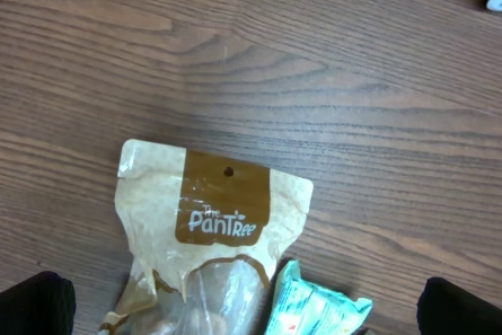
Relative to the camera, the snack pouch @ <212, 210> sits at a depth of 9.9 inches.
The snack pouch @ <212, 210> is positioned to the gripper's left.
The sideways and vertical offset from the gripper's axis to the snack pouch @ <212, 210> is 0.8 inches to the left and 2.6 inches down.
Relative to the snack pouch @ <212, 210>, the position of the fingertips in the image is lower.
